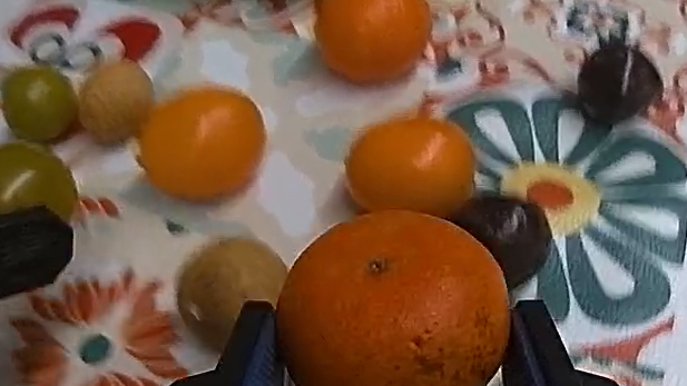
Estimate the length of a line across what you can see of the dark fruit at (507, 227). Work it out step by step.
Real span ≈ 2.3 cm
Edges: (480, 195), (539, 265)
Span in the image = √((539 - 480)² + (265 - 195)²) = 92 px
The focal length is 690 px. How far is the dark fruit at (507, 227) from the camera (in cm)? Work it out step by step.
Depth = focal length × real span / span in the image = 690 × 2.3 / 92 = 17.2 cm
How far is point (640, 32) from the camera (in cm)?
25.3
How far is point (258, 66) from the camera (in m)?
0.247
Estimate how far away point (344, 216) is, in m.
0.197
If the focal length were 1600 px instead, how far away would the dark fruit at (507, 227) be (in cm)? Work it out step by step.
Depth = focal length × real span / span in the image = 1600 × 2.3 / 92 = 40.0 cm
